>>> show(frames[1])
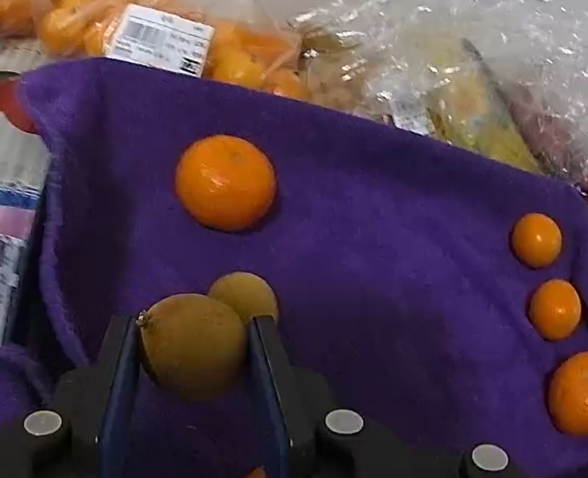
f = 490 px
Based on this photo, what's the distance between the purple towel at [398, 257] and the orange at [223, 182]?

About 101 mm

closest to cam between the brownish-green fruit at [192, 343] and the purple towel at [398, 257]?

The brownish-green fruit

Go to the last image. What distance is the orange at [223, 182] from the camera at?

About 190 mm

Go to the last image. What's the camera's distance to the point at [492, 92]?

About 314 mm

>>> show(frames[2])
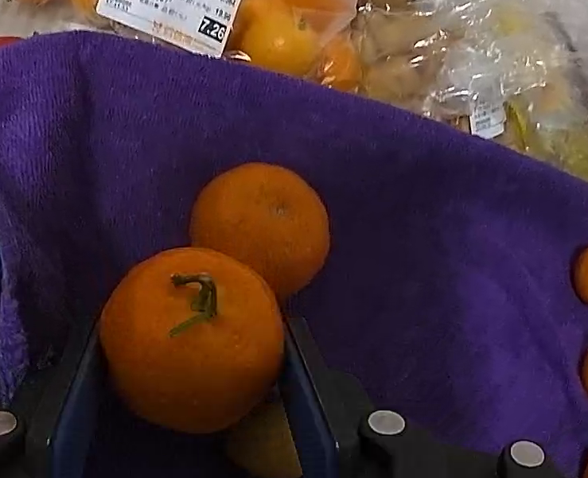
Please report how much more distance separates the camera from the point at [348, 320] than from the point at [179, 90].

About 23 mm

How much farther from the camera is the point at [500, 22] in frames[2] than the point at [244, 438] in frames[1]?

64 mm

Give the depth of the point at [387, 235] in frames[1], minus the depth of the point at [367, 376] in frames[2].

93 mm

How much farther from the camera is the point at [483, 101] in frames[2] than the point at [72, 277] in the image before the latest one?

82 mm

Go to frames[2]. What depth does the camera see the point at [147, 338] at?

About 95 mm

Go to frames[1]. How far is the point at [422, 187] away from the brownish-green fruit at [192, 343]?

About 199 mm

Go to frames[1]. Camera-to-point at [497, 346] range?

About 230 mm

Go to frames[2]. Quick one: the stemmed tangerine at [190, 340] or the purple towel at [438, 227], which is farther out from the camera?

The purple towel

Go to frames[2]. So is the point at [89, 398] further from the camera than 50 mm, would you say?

Yep

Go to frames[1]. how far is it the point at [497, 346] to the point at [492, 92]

About 178 mm

